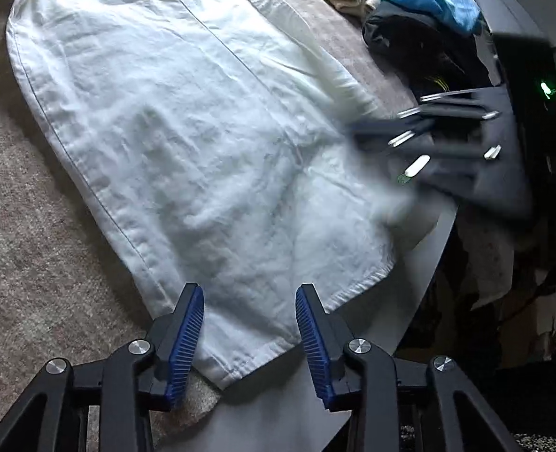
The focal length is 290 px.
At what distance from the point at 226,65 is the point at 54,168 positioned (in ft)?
0.39

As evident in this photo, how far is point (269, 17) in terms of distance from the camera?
0.20m

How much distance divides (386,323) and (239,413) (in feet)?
0.40

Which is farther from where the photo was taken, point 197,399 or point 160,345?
point 197,399

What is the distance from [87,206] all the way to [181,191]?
45 mm

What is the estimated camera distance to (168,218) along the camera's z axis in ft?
0.39

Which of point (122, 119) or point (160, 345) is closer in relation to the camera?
point (160, 345)

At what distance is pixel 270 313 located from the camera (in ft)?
0.45

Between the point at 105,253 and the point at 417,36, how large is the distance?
0.41m

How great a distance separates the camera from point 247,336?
13.0cm

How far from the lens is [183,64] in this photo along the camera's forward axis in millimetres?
142

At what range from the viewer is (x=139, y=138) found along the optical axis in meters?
0.12

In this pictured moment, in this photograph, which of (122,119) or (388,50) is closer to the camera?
(122,119)

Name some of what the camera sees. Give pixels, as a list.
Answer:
- round counter [245, 428]

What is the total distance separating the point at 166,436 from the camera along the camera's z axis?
0.346ft

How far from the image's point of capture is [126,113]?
0.379 ft

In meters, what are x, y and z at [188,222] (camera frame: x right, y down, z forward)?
(-0.040, -0.001, 0.123)

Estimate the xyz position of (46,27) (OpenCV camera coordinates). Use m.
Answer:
(-0.136, -0.118, 0.099)
